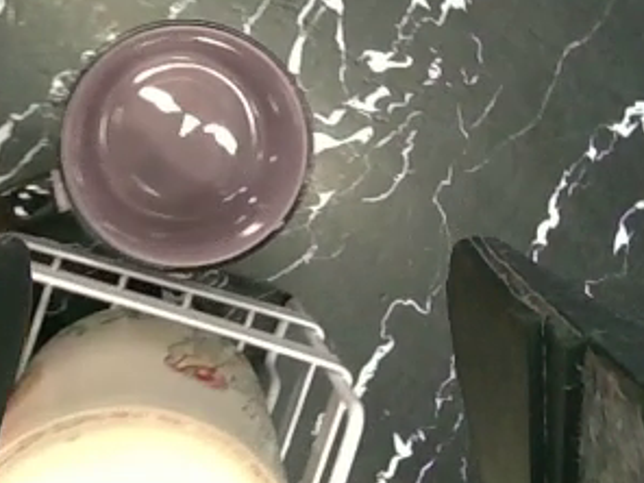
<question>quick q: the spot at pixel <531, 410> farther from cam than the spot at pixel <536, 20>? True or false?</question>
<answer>False</answer>
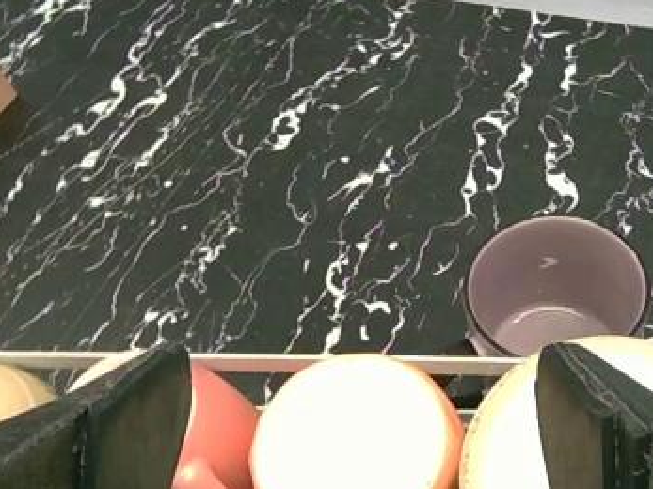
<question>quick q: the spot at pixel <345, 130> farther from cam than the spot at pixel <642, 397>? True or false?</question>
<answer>True</answer>
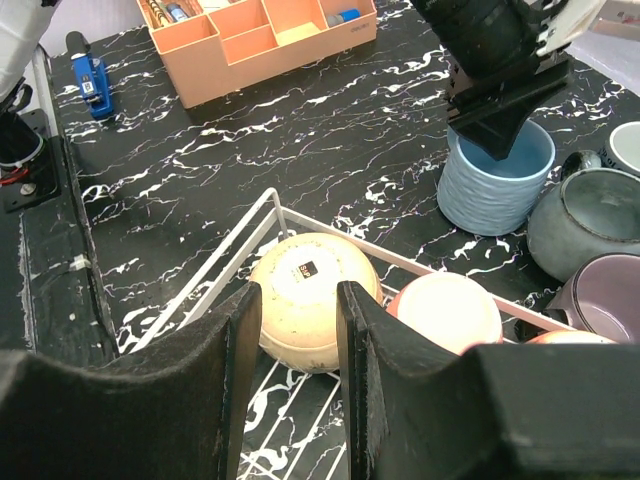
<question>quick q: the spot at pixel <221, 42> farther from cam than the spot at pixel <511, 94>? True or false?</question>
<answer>True</answer>
